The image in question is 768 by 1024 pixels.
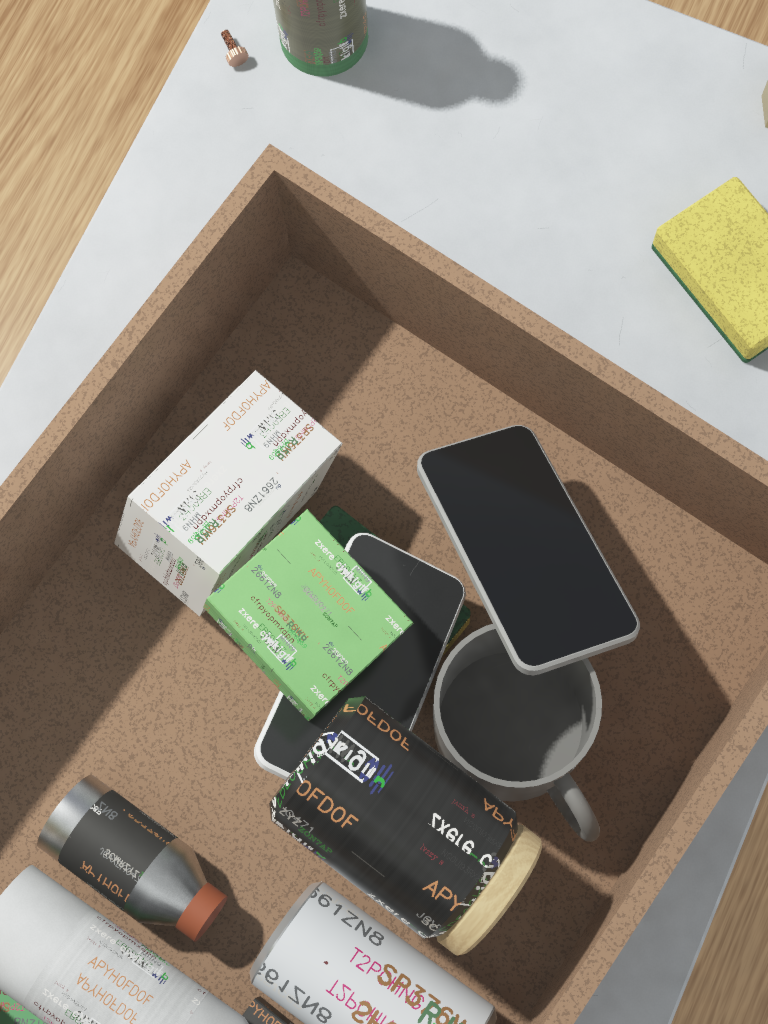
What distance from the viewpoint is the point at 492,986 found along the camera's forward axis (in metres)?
0.90

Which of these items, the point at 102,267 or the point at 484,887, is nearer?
the point at 484,887

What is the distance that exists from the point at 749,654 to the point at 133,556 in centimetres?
36.2

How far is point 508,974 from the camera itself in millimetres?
905

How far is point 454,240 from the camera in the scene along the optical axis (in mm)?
1022

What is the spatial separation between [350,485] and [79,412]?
18.3 cm

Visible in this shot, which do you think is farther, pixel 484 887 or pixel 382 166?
pixel 382 166

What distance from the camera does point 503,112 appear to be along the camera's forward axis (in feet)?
3.42

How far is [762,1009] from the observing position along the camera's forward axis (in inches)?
66.38

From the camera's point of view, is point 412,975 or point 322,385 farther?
point 322,385

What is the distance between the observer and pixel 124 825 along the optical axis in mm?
888

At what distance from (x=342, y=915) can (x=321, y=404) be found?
0.31 meters

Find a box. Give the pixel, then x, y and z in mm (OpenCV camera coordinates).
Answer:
(225, 491), at (-86, -11, 882)

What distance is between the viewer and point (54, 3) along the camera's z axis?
2012mm

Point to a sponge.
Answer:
(723, 263)

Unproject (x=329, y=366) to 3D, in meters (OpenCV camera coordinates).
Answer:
(-0.034, -0.090, 1.000)

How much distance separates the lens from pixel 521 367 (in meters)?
0.93

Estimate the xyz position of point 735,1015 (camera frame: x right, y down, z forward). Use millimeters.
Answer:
(365, 523, 1685)

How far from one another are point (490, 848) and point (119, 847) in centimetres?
22.1
